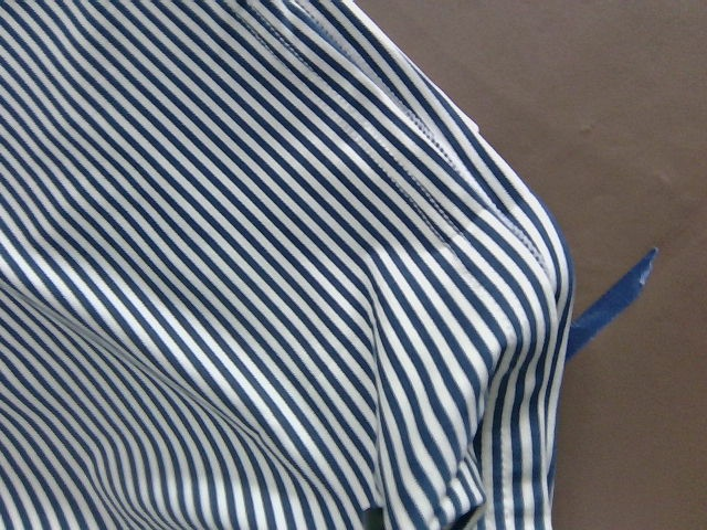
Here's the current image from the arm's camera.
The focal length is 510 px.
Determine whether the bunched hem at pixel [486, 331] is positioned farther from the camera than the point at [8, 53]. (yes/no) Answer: no
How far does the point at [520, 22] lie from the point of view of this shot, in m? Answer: About 0.208m from the camera.
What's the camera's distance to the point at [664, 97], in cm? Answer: Estimated at 20.4cm.
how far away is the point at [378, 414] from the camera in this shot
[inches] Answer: Roughly 7.4in from the viewpoint.
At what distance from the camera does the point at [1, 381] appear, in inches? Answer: It's 9.2in away.
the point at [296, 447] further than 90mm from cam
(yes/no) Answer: yes
